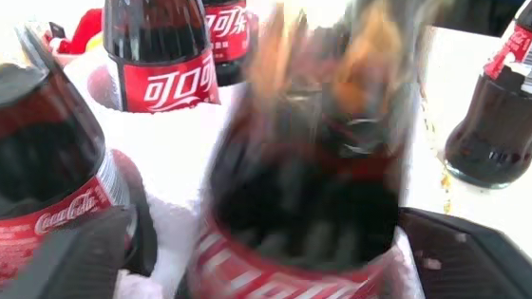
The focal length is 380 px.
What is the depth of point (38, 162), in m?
0.10
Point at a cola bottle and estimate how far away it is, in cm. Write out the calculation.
Location: (158, 46)
Edge pixels: (103, 42), (204, 26)
Size in pixels = sqrt((204 - 103)^2 + (42 - 26)^2) = 102 px
True size ≈ 4.6 cm
Distance = focal length * true size / size in pixels = 380 * 4.6 / 102 = 17.1 cm
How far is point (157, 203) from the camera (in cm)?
13.5
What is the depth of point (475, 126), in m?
0.27
